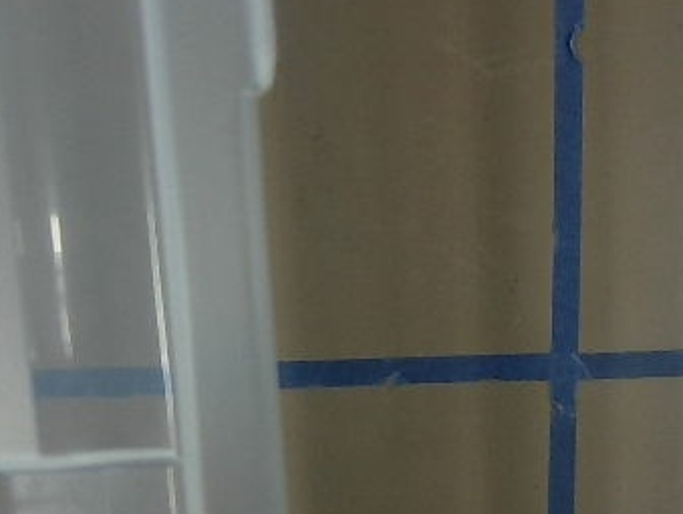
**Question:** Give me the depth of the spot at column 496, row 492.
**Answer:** Approximately 34.2 centimeters.

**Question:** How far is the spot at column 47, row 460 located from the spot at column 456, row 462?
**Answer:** Approximately 14.5 centimeters.

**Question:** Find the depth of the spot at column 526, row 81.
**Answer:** Approximately 31.7 centimeters.

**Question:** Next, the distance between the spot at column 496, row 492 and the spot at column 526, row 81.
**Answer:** Approximately 14.9 centimeters.

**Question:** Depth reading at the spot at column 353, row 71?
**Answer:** Approximately 31.6 centimeters.

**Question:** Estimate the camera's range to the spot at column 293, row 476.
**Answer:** Approximately 33.9 centimeters.

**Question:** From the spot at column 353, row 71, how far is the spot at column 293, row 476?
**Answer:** Approximately 14.5 centimeters.

